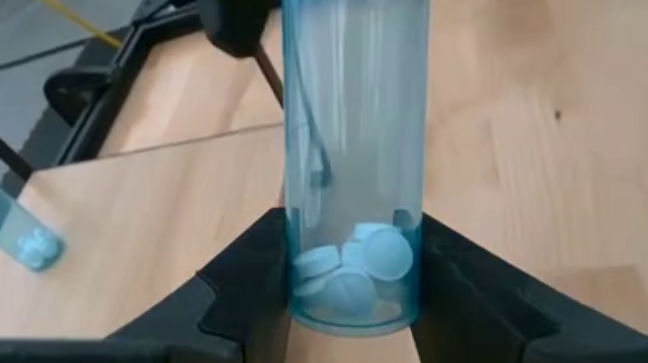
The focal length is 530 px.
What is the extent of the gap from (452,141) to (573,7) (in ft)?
0.411

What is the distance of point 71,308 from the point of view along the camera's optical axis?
25.6 centimetres

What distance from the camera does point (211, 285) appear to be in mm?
72

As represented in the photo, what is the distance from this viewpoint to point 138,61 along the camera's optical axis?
0.482 metres

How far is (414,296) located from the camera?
90mm

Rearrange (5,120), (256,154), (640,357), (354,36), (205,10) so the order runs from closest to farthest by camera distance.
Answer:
(640,357)
(354,36)
(205,10)
(256,154)
(5,120)

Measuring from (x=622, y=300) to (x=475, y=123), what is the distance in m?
0.120

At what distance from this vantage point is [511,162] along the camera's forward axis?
0.907 ft

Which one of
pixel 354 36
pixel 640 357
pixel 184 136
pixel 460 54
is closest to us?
pixel 640 357

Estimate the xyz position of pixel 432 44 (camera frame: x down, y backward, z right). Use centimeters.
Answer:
(-9.3, -35.7, 7.3)

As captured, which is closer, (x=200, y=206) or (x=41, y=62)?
(x=200, y=206)

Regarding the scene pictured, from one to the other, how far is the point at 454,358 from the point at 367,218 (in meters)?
0.025

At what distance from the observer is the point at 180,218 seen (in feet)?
0.881

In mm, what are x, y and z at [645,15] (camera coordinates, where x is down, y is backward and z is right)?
(-96, -307, 184)

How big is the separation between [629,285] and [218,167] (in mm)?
195

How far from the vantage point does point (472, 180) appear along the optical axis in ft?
0.910

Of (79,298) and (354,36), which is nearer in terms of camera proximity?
(354,36)

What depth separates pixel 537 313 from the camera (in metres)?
0.067

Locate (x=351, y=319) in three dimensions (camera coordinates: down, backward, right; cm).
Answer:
(2.1, -8.4, 0.4)

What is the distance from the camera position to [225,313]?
65 mm

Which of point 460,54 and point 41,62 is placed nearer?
point 460,54

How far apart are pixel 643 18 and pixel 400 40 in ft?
0.976

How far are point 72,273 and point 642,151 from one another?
287mm
